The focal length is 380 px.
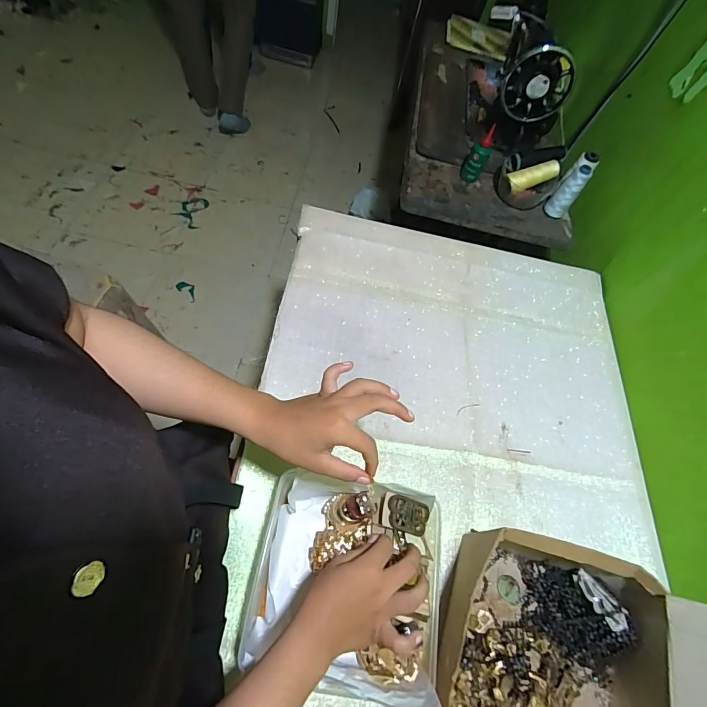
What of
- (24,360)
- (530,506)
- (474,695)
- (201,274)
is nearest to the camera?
(24,360)

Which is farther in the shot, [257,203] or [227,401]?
[257,203]

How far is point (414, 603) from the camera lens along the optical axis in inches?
14.37

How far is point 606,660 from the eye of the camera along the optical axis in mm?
446

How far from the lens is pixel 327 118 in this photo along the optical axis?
83.87 inches

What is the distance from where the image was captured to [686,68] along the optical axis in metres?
0.64

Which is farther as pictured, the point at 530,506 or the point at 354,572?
the point at 530,506

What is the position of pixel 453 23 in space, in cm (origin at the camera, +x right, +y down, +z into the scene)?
(28.0, -92.7, 107.6)

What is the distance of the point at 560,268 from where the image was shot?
29.74 inches

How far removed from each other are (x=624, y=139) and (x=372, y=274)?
0.61 m

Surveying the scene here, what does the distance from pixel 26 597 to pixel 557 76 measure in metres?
0.99

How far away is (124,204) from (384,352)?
1524 mm

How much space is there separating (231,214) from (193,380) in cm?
151.7

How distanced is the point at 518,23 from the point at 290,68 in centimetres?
183.6

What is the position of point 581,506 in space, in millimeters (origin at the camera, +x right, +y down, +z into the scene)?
(322, 216, 542)

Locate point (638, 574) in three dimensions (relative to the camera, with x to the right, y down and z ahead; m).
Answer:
(0.305, 0.237, 0.410)

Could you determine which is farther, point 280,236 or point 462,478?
point 280,236

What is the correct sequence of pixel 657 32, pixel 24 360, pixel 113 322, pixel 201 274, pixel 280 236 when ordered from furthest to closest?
pixel 280 236, pixel 201 274, pixel 657 32, pixel 113 322, pixel 24 360

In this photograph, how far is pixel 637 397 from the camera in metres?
0.62

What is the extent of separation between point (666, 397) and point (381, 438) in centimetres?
43.9

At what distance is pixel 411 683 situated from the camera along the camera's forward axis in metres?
0.39

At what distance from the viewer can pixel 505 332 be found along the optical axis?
67.3 cm

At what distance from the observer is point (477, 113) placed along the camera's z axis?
2.968 ft
